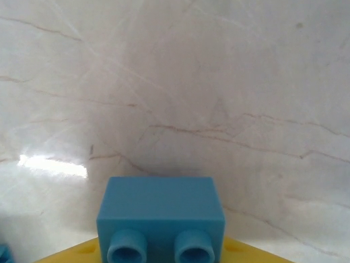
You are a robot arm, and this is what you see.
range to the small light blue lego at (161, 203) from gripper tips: 1.2 inches
